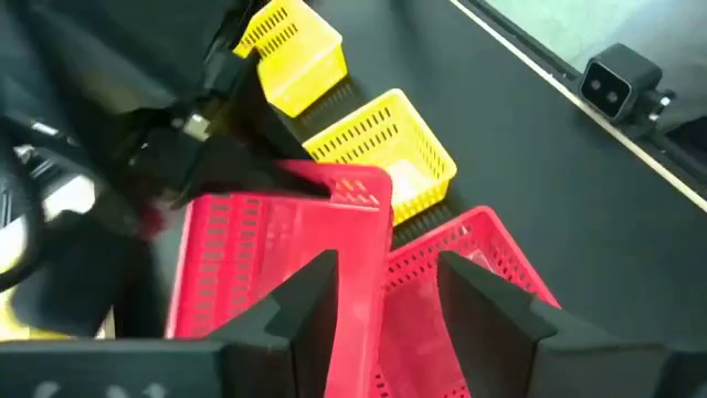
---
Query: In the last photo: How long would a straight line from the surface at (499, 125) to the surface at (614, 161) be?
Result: approx. 0.103 m
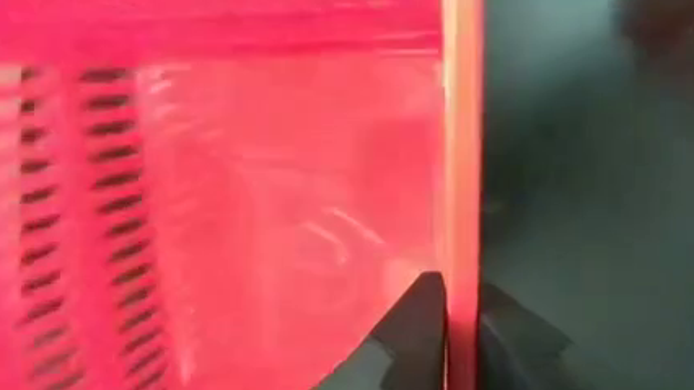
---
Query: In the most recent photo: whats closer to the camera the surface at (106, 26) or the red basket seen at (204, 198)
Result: the surface at (106, 26)
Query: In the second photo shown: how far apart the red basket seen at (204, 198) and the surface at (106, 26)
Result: approx. 0.054 m
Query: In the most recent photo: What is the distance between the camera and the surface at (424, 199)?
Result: approx. 0.149 m
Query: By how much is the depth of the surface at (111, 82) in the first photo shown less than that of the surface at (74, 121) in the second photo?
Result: 0.032 m
